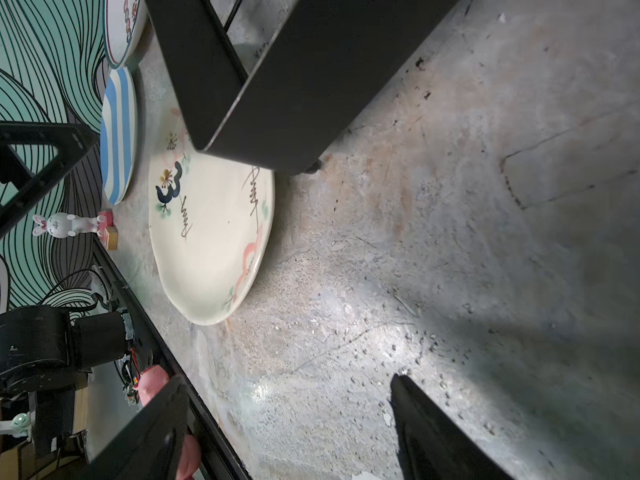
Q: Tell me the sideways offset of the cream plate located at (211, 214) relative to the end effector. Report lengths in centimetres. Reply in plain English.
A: Centering the tool tip on the cream plate located at (211, 214) calls for a sideways translation of 6.4 cm left.
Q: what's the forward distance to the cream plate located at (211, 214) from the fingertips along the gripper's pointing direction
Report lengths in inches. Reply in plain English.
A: Only counting the approach direction, the cream plate located at (211, 214) is forward of the fingertip plane by 6.2 in.
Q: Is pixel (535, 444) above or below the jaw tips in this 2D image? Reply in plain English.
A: Pixel (535, 444) appears below the jaw tips in the 2D image.
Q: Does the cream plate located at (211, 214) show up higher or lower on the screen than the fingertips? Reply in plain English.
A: The cream plate located at (211, 214) is higher in the picture.
